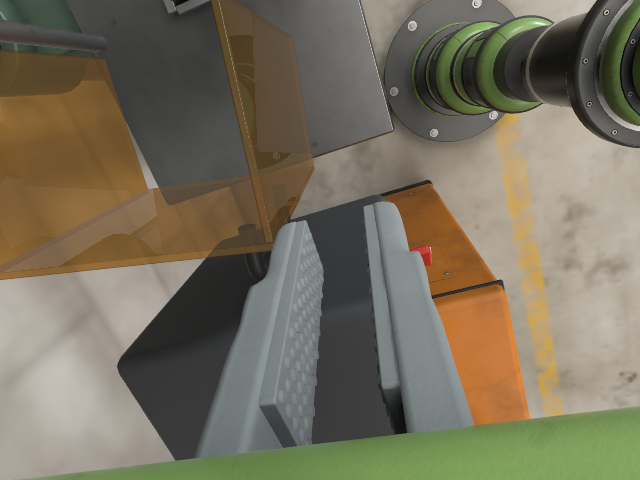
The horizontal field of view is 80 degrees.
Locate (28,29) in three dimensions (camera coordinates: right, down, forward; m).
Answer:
(-0.178, -0.128, 0.234)

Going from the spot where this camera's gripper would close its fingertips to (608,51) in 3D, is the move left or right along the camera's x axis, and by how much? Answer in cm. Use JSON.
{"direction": "right", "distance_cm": 25.0}

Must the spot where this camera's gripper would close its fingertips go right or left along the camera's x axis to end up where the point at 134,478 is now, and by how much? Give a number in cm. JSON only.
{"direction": "left", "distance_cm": 3.3}

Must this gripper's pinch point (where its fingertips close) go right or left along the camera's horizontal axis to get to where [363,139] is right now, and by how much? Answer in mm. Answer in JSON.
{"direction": "right", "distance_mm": 40}

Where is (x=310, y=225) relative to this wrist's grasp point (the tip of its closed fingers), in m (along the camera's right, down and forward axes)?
(-0.018, -0.006, 0.237)

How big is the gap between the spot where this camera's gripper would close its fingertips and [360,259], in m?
0.129

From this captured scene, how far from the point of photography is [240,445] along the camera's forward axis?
0.063 meters

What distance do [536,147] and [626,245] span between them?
508mm

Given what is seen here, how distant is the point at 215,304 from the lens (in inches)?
11.19

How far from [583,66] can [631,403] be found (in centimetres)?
187.4

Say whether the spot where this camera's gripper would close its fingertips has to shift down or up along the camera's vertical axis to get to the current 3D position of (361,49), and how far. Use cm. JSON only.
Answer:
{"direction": "up", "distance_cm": 18.5}

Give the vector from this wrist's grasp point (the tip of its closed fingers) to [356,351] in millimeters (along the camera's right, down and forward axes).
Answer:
(13, 75, 83)

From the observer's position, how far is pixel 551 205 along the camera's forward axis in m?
1.343

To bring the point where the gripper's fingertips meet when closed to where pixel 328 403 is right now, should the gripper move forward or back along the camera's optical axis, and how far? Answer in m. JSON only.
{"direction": "forward", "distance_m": 0.101}

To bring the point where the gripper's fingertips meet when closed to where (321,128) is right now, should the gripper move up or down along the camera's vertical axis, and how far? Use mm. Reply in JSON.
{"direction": "up", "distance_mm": 115}

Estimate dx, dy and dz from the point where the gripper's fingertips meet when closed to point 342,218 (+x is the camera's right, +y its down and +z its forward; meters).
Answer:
(0.013, -0.013, 0.223)

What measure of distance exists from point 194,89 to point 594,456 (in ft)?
1.498

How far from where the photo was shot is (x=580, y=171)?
1.290 meters

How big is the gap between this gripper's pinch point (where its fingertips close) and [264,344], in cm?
7.4

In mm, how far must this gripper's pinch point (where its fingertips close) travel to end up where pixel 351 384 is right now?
136
